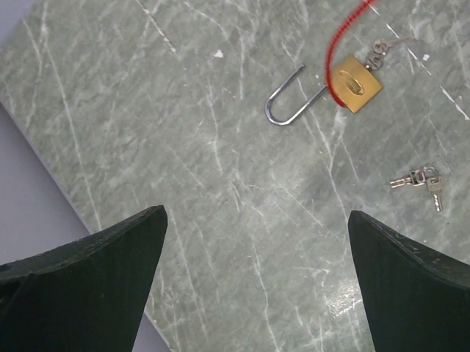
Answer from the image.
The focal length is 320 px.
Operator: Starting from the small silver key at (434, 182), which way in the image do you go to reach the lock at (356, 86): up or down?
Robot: up
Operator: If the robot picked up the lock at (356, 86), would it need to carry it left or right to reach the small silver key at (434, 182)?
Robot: right
